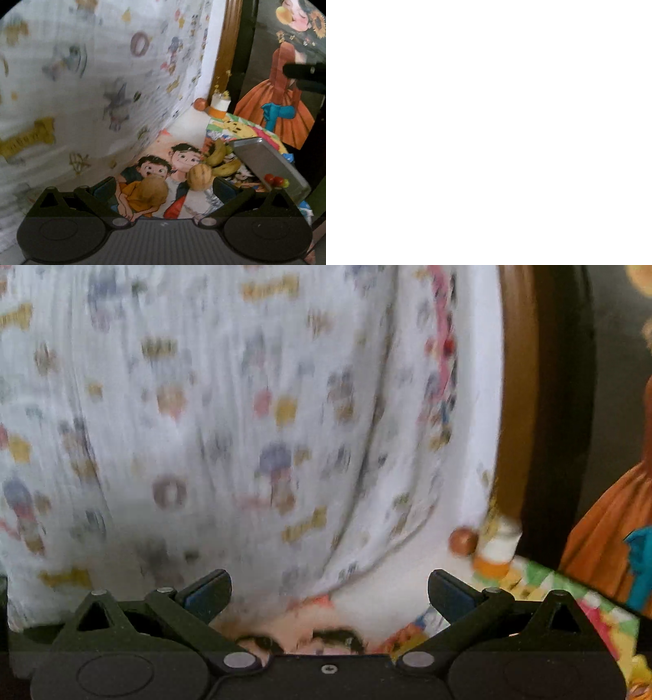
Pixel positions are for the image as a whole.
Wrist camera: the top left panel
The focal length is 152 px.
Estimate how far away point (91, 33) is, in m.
0.099
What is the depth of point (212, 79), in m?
0.643
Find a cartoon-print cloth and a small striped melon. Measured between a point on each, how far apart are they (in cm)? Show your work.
Cartoon-print cloth: pixel (183, 201), depth ≈ 25.0 cm
Small striped melon: pixel (200, 175), depth ≈ 25.4 cm
Offset in the image plane ≈ 5.5 cm
Depth offset = 25.4 - 25.0 = 0.4 cm
Total distance = √(offset in the image plane² + depth offset²) = √(5.5² + 0.4²) = 5.5 cm
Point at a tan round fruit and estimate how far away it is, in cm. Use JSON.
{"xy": [152, 188], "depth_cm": 22.0}
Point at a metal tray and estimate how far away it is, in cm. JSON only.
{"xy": [271, 161], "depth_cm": 39.9}
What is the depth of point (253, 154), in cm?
42.1
